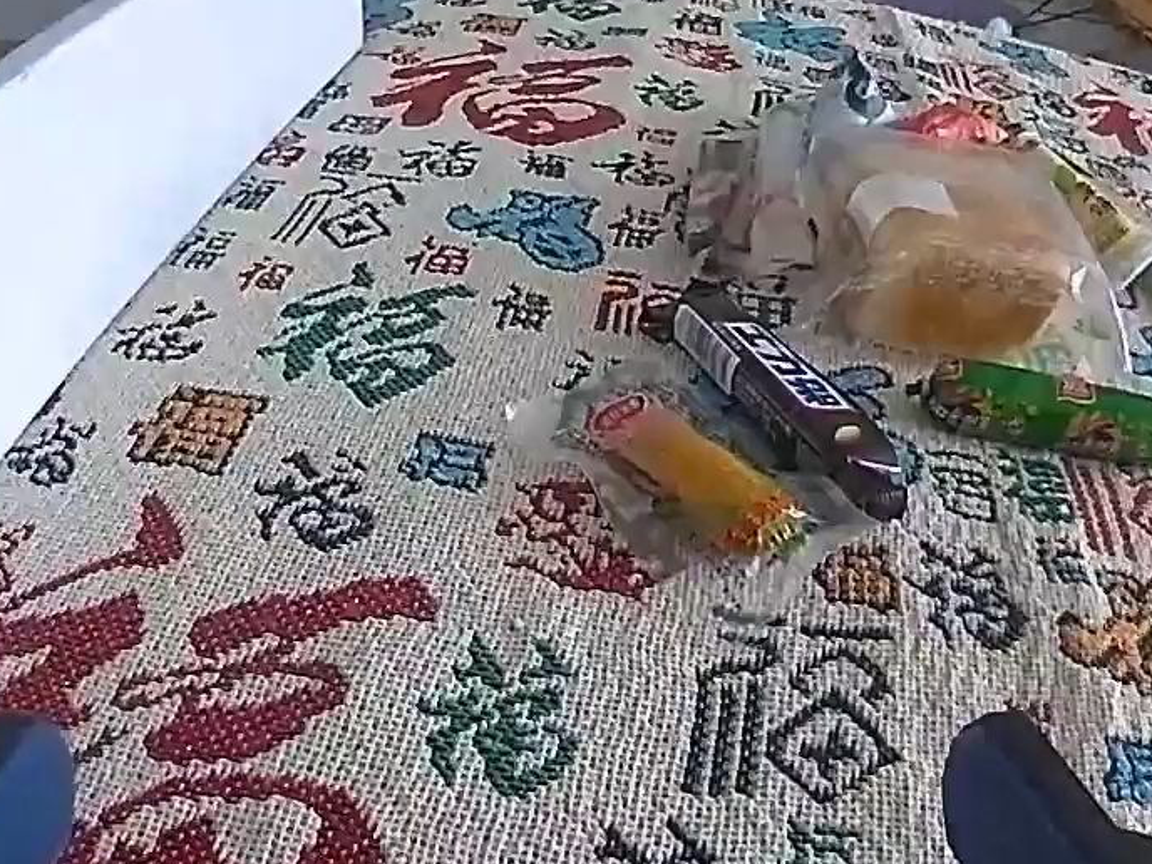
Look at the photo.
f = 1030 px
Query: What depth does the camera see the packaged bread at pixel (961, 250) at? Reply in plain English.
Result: The camera depth at the packaged bread at pixel (961, 250) is 0.299 m.
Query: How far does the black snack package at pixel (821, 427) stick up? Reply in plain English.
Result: The black snack package at pixel (821, 427) stands 0.019 m high.
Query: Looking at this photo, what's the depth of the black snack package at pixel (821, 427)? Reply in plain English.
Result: The estimated depth of the black snack package at pixel (821, 427) from the camera is 0.274 m.
